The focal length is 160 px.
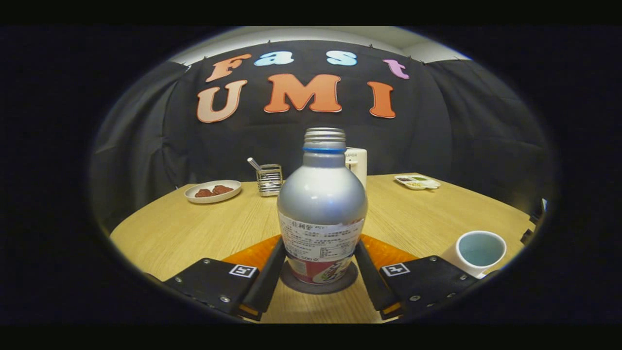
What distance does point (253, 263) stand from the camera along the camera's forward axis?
91 millimetres

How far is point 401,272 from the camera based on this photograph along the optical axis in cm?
6.6

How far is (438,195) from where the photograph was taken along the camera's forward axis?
424mm

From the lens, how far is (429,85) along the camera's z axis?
626mm

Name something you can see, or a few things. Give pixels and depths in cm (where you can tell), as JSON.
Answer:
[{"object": "bottle", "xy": [321, 214], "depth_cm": 9.1}, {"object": "white container", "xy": [358, 165], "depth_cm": 42.6}, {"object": "dark round coaster", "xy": [318, 287], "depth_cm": 12.5}, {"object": "wooden table", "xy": [194, 228], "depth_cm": 26.8}, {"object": "cup", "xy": [478, 250]}, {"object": "orange mat", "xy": [252, 255], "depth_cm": 10.2}]

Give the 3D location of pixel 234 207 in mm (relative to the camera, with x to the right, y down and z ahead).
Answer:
(-214, 81, 384)

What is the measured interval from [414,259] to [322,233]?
0.218 ft

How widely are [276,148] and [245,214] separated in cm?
51.8

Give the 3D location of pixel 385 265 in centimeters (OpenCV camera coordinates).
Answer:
(4.7, 6.3, 8.4)

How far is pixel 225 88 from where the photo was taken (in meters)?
0.661

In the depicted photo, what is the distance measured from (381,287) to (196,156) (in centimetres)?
106.9

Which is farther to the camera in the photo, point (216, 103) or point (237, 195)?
point (216, 103)

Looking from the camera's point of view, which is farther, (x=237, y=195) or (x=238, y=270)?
(x=237, y=195)

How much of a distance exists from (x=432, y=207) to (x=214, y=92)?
1.194 metres

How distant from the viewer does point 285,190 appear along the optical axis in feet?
0.342

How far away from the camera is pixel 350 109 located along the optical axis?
0.725 meters

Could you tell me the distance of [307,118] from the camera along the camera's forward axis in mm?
742

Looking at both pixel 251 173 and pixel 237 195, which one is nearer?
pixel 237 195
